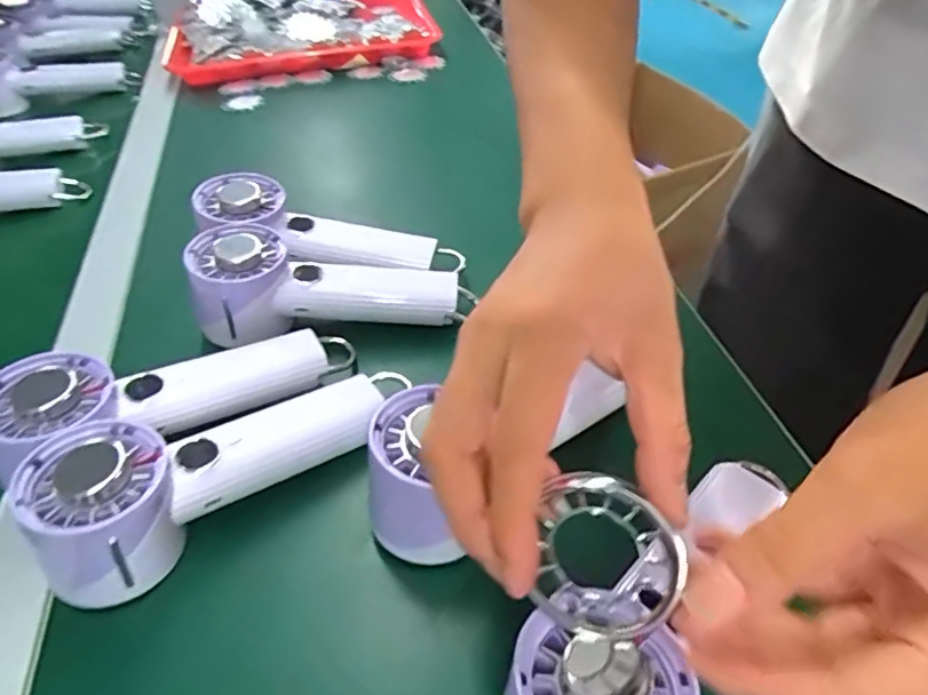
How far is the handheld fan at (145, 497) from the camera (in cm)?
34.6
